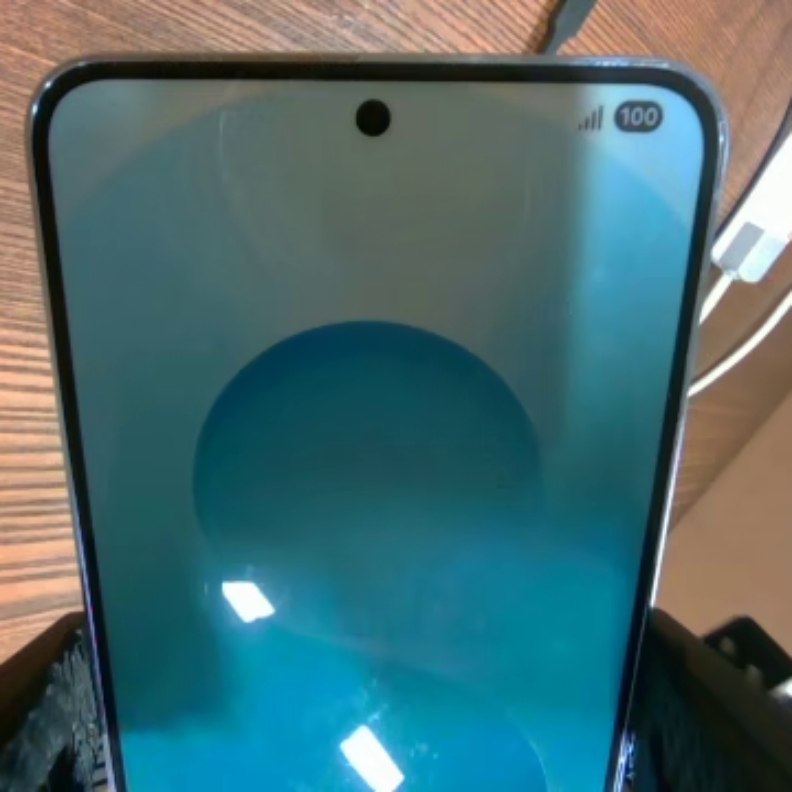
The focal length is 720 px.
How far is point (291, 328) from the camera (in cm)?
7.8
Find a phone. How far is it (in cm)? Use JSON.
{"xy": [375, 249], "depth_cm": 7.5}
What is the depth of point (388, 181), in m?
0.073
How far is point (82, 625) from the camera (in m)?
0.086
